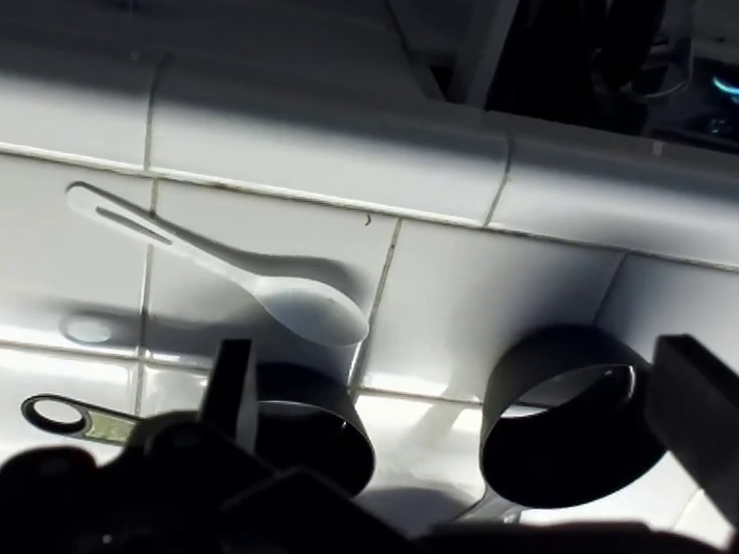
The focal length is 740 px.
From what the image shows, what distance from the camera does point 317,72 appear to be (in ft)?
1.263

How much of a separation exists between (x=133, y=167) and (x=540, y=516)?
306 mm

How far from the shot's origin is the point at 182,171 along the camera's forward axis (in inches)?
12.43

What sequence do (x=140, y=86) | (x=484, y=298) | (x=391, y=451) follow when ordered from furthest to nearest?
1. (x=391, y=451)
2. (x=484, y=298)
3. (x=140, y=86)

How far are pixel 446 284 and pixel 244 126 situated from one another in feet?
0.411

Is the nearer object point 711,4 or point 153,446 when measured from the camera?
point 153,446

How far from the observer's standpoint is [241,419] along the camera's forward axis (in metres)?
0.129

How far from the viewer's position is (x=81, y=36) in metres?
0.326

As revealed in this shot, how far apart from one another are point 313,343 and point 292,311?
28 mm

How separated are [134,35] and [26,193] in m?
0.104

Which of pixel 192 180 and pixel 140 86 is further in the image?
pixel 192 180

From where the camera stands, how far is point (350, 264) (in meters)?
0.352

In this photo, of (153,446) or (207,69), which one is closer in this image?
(153,446)

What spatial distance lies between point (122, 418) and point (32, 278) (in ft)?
0.262

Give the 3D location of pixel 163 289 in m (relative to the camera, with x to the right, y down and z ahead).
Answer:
(-0.099, 0.006, 0.349)

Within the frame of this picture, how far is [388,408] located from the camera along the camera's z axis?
40.5 cm

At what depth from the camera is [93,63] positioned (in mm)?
298

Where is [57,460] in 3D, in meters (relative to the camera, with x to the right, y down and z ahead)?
(-0.045, 0.026, 0.103)

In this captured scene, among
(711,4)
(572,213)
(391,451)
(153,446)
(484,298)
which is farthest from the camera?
(711,4)

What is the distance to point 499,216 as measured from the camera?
0.344 meters

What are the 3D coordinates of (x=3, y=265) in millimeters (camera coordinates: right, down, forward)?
(-171, -5, 334)

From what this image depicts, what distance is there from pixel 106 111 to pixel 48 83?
0.080 ft

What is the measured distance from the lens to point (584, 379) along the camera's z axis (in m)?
0.402
